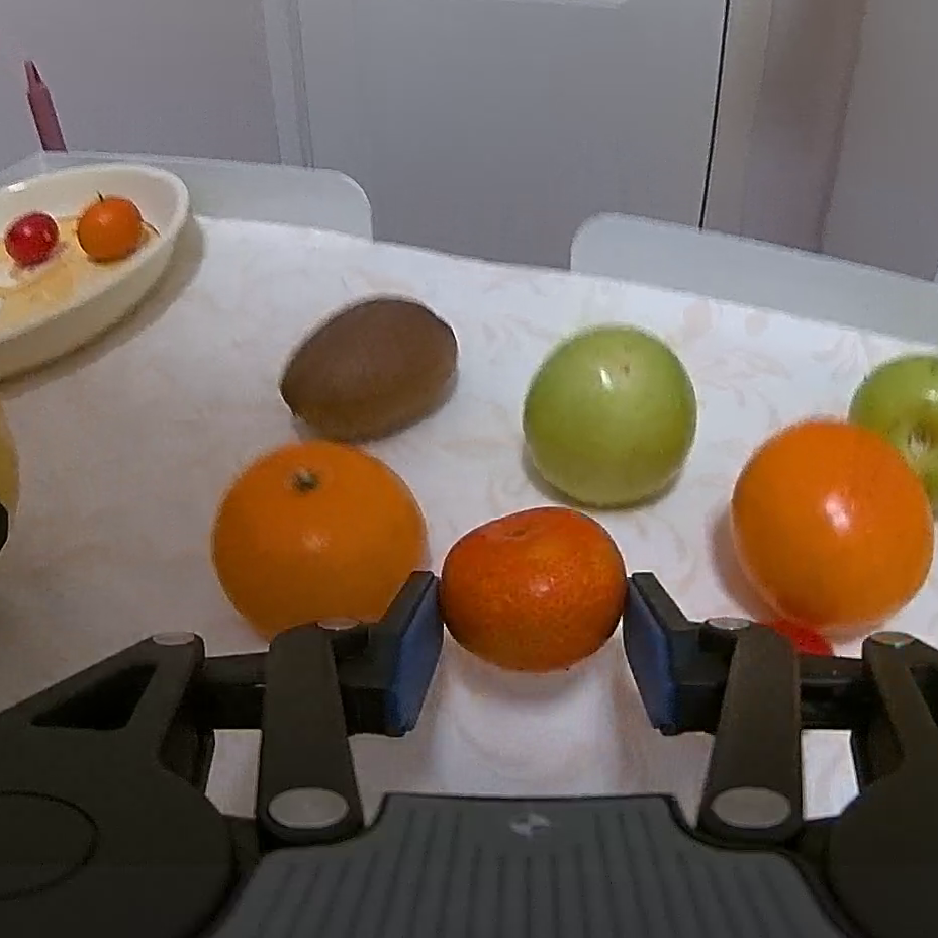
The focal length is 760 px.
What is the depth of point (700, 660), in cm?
9.9
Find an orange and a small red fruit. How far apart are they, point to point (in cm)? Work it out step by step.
Orange: at (530, 590), depth ≈ 12.5 cm
Small red fruit: at (30, 239), depth ≈ 34.2 cm
Difference across the image ≈ 30.1 cm
Depth difference = 34.2 - 12.5 = 21.7 cm
Total distance = √(difference across the image² + depth difference²) = √(30.1² + 21.7²) = 37.1 cm
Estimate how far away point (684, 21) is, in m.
1.011
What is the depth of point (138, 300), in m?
0.315
